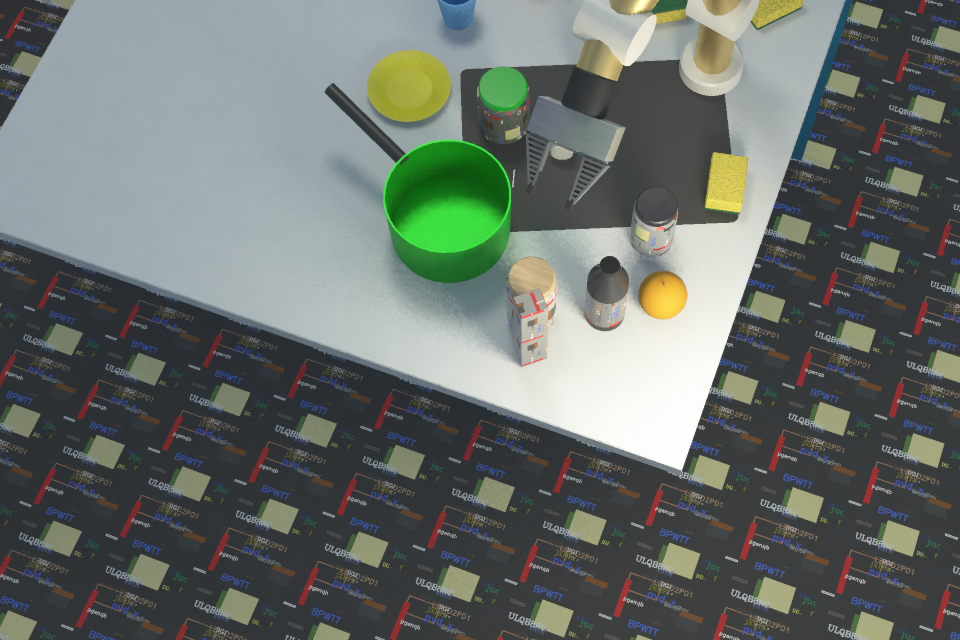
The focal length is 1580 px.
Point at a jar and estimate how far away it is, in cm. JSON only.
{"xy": [503, 105], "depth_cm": 251.7}
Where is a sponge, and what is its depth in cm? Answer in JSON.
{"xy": [726, 183], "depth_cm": 254.1}
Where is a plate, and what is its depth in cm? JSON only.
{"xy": [408, 85], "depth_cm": 266.9}
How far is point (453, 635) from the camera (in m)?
3.002
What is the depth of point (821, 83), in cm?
312.1
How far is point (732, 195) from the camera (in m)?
2.532
